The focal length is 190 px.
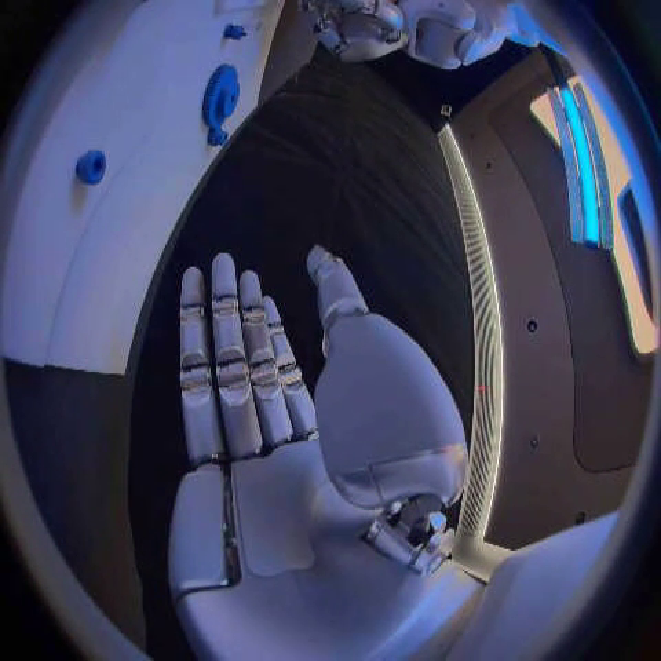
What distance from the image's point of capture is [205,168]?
0.567 feet

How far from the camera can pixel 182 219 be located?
0.164 meters

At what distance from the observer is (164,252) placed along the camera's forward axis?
152 mm
